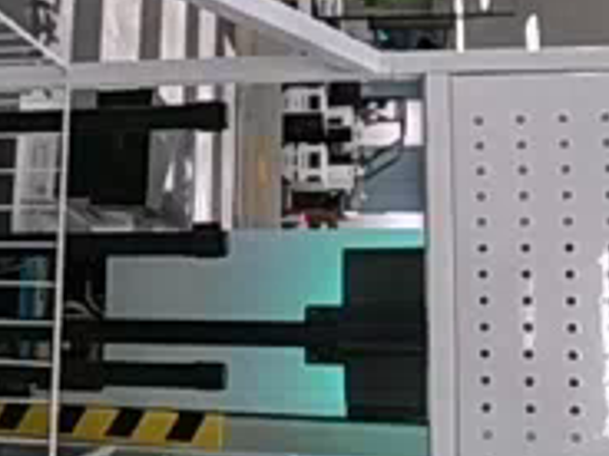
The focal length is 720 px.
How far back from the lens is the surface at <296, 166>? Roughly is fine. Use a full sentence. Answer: From the viewpoint of this photo, the surface at <296, 166> is 24 ft away.
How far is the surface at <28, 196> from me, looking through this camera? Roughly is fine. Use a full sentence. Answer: The z-distance from the camera to the surface at <28, 196> is 6 ft.
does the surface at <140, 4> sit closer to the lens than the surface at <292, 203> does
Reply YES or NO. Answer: YES
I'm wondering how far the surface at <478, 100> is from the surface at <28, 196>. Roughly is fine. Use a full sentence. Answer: In the real scene, the surface at <28, 196> and the surface at <478, 100> are separated by 6 ft, point to point.
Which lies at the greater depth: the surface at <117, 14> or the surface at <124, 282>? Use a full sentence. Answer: When the surface at <117, 14> and the surface at <124, 282> are compared by camera distance, the farther is the surface at <117, 14>.
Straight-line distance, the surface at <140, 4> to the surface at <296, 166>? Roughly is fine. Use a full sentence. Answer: The direct distance between the surface at <140, 4> and the surface at <296, 166> works out to 12 ft.
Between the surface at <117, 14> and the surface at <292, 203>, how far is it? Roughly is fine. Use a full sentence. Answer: The distance from the surface at <292, 203> to the surface at <117, 14> is 14 ft.
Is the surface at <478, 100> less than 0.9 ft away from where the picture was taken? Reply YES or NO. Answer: NO
